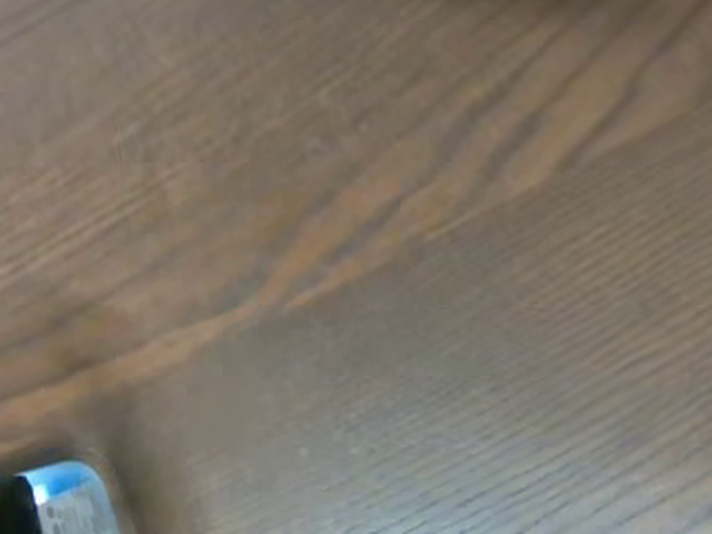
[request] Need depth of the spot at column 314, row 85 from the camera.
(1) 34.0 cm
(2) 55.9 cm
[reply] (1) 34.0 cm
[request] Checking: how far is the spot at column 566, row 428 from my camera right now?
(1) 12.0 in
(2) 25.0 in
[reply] (1) 12.0 in
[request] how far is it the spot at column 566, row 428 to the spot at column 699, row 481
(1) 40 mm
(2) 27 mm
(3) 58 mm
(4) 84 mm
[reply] (3) 58 mm
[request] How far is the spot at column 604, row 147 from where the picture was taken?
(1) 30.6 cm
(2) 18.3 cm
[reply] (1) 30.6 cm
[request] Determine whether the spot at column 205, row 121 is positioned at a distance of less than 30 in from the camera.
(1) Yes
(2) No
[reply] (1) Yes
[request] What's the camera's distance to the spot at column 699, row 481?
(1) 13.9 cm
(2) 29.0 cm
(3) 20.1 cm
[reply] (2) 29.0 cm
